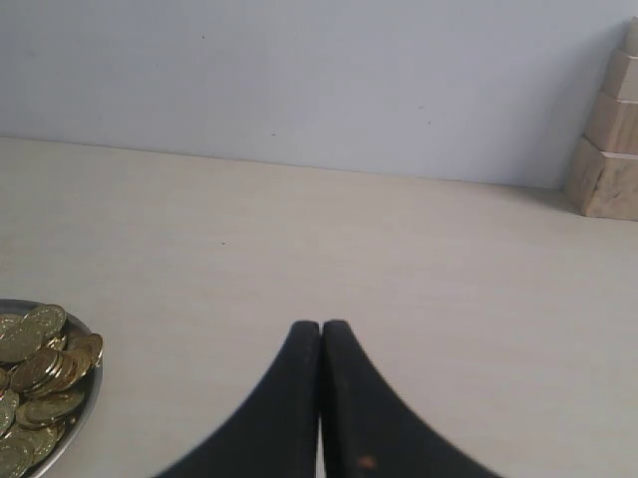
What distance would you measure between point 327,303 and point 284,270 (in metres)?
0.061

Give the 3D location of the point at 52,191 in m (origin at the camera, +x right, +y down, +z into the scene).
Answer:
(-0.309, -0.032, 0.579)

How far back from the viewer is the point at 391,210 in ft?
1.915

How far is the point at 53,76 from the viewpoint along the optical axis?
2.175 ft

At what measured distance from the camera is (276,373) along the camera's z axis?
8.9cm

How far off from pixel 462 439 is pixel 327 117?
431 mm

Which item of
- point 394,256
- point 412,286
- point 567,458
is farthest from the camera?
point 394,256

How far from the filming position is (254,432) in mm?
71

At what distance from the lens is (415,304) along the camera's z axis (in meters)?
0.434

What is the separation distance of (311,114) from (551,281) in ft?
1.137

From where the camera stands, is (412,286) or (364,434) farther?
(412,286)

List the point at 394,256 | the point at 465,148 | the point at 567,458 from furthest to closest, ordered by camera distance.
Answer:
the point at 465,148 > the point at 394,256 > the point at 567,458

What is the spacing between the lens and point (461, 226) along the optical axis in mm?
559

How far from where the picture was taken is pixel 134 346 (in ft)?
1.237

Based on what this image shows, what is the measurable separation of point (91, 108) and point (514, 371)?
61.4 cm

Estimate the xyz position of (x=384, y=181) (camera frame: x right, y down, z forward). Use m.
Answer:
(0.089, -0.050, 0.654)

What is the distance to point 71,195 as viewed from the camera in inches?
22.53

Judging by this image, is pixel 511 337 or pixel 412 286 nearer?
pixel 511 337

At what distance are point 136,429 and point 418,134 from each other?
473mm

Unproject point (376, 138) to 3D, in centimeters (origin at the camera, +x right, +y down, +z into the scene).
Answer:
(7.7, -10.6, 64.7)

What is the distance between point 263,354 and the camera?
1.234 feet

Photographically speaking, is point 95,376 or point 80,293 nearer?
point 95,376

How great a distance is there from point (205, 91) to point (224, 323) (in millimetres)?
356
